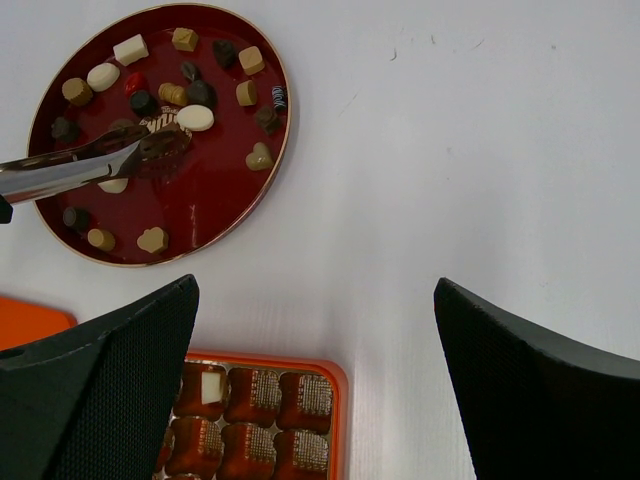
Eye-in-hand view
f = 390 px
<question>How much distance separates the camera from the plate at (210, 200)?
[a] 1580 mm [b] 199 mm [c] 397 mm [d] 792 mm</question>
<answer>c</answer>
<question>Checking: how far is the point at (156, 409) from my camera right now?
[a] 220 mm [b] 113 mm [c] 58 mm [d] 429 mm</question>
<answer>b</answer>
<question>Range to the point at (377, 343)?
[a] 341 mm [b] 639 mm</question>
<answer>a</answer>
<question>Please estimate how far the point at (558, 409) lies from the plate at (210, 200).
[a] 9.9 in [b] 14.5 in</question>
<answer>b</answer>
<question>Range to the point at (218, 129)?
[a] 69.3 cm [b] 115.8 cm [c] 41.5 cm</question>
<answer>c</answer>
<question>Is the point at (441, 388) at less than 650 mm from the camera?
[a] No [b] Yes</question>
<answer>b</answer>
